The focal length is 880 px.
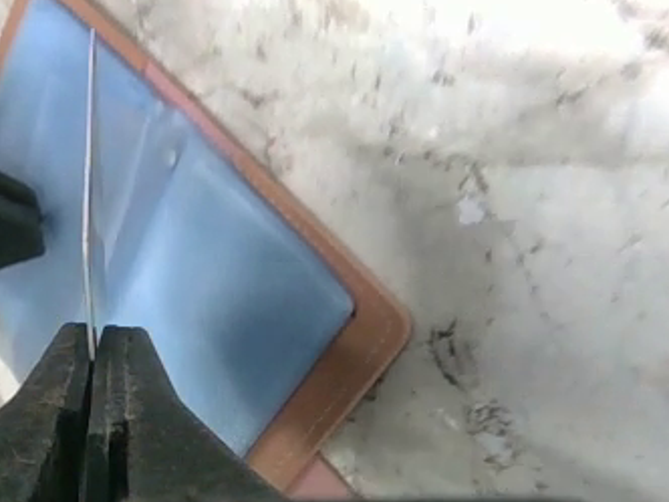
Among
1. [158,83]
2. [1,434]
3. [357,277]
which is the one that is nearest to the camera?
[1,434]

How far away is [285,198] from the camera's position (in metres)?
0.20

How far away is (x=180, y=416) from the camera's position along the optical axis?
0.328ft

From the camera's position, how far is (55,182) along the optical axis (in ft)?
0.80

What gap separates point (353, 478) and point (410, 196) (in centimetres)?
6.2

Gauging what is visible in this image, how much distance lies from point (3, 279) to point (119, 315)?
2.23 inches

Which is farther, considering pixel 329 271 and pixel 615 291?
pixel 329 271

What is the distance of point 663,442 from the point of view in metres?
0.16

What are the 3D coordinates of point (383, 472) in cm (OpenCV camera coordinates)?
(0.9, 4.7, 19.3)

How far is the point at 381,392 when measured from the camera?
193 millimetres

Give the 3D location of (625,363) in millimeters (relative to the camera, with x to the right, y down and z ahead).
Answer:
(49, 19, 165)

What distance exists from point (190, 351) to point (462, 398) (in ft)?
0.22

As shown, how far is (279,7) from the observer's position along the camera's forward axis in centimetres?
20.5

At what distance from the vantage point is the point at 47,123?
24.4cm

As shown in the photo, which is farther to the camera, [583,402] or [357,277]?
[357,277]

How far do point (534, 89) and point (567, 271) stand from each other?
0.03 meters

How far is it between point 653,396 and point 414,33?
8.2 cm

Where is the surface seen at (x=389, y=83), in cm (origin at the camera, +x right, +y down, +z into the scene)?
(1.1, -3.5, 18.9)

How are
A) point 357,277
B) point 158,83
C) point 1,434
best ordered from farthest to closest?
point 158,83, point 357,277, point 1,434

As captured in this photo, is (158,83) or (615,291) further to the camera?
(158,83)

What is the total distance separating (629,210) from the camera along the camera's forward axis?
0.538ft

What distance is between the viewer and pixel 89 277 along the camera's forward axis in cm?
23.6

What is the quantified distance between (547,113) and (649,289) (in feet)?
0.12
